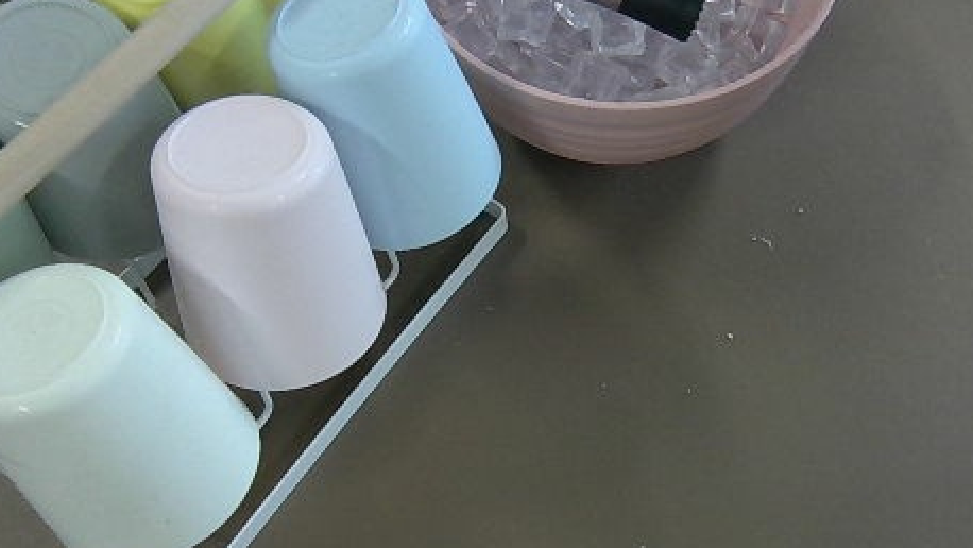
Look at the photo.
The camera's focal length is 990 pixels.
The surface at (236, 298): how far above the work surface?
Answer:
135 mm
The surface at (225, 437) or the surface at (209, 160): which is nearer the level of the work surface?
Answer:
the surface at (225, 437)
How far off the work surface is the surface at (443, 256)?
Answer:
0 mm
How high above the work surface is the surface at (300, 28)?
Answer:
165 mm
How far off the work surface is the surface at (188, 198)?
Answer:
167 mm
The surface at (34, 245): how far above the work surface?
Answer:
125 mm
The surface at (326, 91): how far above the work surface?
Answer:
160 mm
